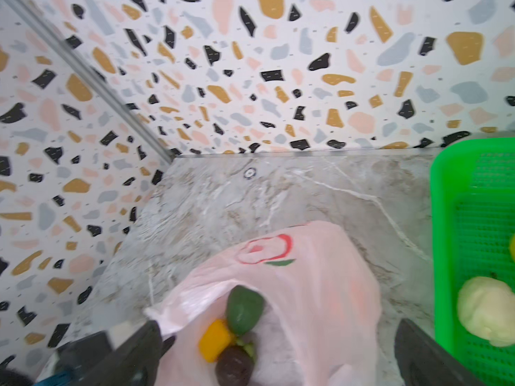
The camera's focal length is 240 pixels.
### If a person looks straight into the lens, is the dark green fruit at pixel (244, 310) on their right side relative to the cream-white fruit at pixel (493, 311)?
yes

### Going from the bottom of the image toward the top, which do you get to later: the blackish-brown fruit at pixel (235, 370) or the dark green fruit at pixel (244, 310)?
the dark green fruit

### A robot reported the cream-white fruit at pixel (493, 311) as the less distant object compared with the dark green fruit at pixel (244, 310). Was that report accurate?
yes

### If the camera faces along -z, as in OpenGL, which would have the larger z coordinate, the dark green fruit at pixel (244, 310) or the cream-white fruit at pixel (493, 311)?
the cream-white fruit

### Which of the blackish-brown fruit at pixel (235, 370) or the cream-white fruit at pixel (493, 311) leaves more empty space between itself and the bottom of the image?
the cream-white fruit

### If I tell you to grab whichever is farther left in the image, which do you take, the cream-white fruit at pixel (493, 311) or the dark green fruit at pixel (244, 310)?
the dark green fruit

